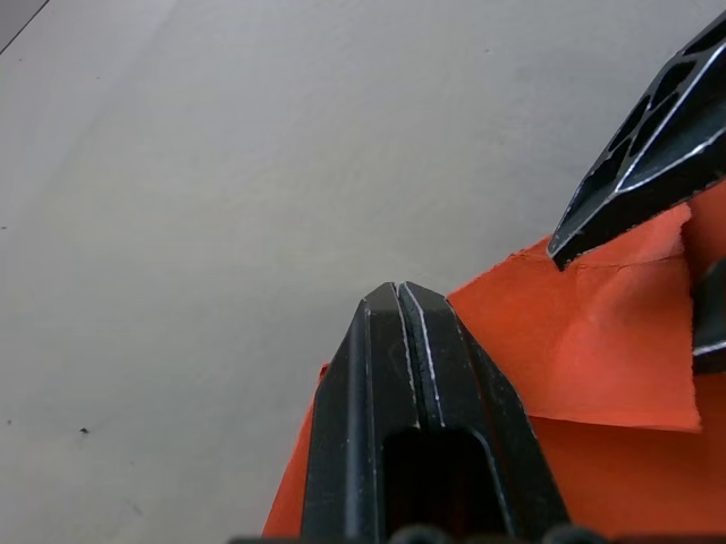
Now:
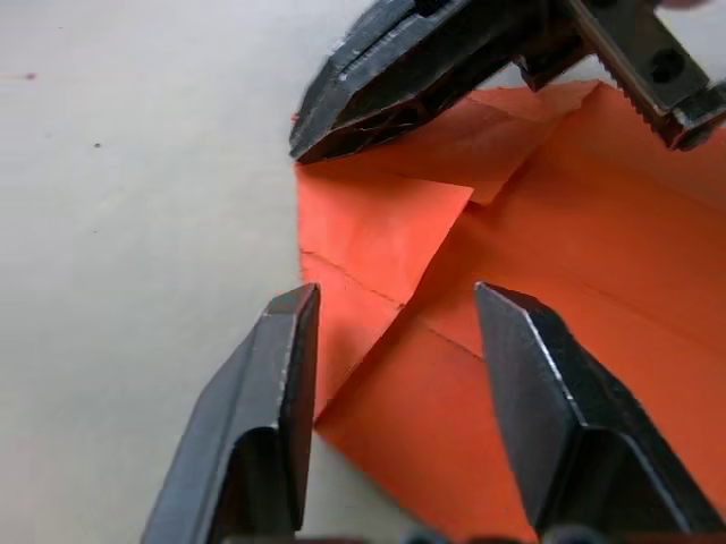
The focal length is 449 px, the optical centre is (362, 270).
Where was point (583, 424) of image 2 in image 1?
on the gripper
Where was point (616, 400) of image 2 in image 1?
on the gripper
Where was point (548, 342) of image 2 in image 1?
on the gripper
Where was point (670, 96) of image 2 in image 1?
out of view
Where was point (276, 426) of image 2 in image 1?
on the gripper
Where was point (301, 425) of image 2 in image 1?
on the gripper
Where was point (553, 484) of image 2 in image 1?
on the gripper
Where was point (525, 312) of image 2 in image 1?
on the gripper
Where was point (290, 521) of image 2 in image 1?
on the gripper
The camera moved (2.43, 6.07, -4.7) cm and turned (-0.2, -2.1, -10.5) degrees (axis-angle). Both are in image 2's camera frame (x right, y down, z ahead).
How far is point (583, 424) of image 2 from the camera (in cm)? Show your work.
Same point in image 1: it moves with the camera, so can't triangulate
Depth ~ 5.9 cm
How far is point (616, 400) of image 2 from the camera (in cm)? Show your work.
Same point in image 1: it moves with the camera, so can't triangulate
Depth ~ 6.2 cm
